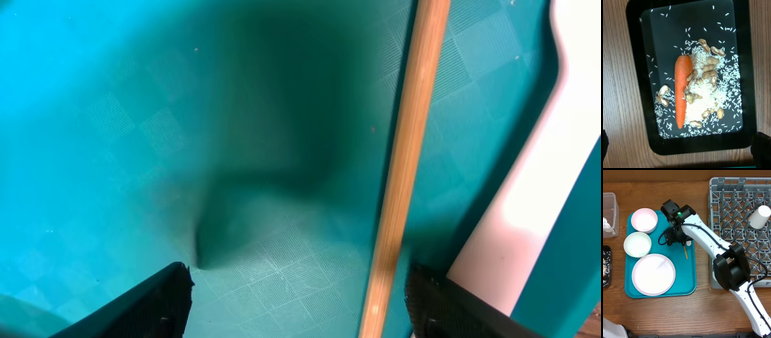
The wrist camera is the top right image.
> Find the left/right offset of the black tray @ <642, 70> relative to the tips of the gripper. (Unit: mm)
Something like 69 millimetres to the left.
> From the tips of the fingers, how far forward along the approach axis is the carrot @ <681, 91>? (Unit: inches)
I'd say 6.3 inches.
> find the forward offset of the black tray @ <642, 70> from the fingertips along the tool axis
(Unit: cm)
19.2 centimetres ahead.
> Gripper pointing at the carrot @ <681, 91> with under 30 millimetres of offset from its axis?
no
